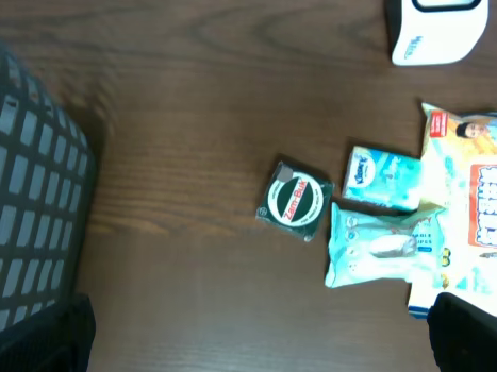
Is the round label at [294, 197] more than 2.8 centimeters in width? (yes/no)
yes
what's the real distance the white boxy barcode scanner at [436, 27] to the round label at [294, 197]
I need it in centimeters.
22.8 centimeters
